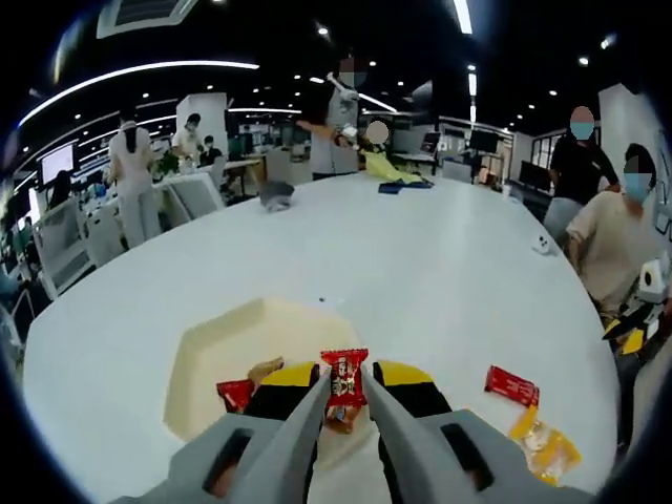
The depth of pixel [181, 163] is two hundred four centimetres.
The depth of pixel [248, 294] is thirty-two centimetres.
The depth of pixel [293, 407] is six centimetres.
